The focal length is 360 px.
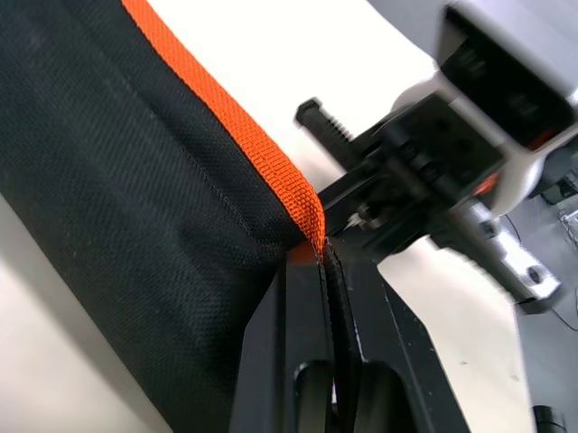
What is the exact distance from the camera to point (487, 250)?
0.422 ft

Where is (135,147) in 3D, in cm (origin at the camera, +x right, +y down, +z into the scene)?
(-4.2, -1.8, 9.5)

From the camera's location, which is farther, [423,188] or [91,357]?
[423,188]

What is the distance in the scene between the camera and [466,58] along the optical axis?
0.109 m

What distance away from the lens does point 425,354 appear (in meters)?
0.060

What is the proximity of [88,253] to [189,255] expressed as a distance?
0.086ft

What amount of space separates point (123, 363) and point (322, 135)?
0.421ft

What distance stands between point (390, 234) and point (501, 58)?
0.072 m

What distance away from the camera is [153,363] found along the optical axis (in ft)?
0.273

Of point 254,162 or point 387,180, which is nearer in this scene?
point 254,162

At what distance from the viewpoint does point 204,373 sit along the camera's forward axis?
7.8 cm

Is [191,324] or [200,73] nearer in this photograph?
[191,324]

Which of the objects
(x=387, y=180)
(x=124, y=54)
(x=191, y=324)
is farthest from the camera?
(x=387, y=180)

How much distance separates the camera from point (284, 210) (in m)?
0.098

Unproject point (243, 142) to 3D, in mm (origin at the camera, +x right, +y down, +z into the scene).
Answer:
(-13, -21, 102)

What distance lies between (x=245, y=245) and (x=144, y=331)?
32mm

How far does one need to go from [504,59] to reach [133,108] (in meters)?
0.106

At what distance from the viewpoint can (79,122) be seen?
0.094 metres

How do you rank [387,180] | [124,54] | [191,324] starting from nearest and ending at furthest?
[191,324] < [124,54] < [387,180]

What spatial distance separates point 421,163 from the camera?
0.442 ft

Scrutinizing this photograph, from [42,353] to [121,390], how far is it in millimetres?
23

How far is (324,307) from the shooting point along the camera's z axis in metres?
0.066

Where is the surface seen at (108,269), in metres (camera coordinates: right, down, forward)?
(-0.045, 0.014, 0.088)
